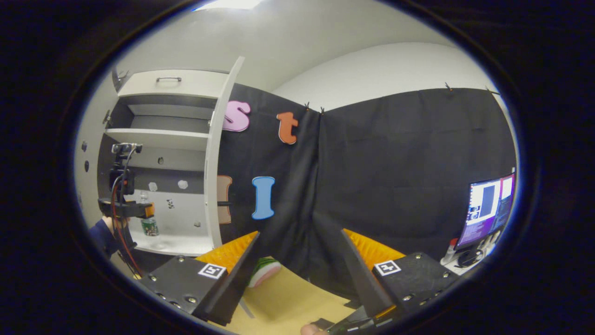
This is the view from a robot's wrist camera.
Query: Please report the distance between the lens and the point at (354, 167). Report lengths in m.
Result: 0.956 m
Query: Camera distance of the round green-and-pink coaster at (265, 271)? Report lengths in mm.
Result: 560 mm
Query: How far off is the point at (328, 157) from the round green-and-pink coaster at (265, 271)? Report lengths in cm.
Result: 97.5 cm
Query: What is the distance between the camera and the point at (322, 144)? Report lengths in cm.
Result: 119.5 cm
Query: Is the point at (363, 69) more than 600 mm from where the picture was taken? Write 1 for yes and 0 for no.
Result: 1
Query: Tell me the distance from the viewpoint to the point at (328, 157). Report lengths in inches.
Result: 44.6 in
